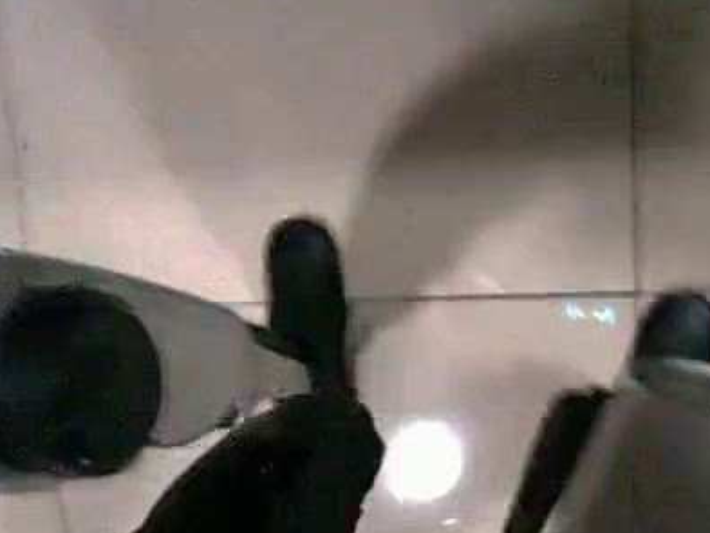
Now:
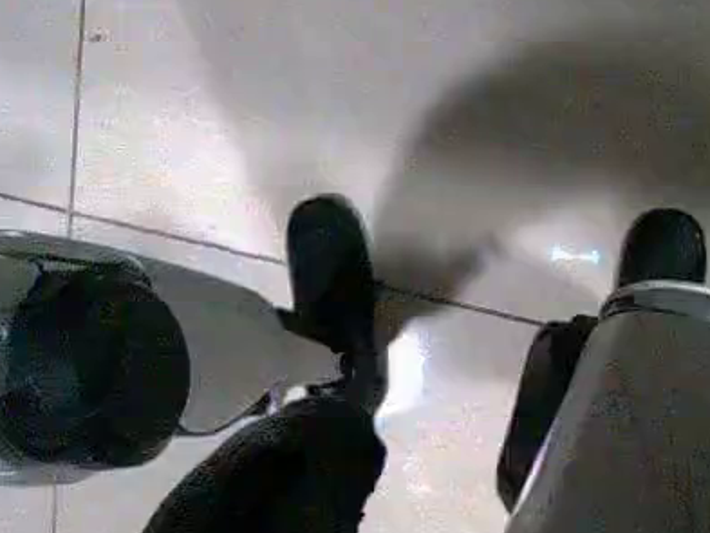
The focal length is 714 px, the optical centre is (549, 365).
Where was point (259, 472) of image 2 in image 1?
on the gripper
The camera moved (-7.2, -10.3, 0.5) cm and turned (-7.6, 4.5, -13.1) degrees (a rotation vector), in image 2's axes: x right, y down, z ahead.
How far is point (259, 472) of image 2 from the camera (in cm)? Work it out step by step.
In image 1: it moves with the camera, so can't triangulate
Estimated depth ≈ 7.7 cm
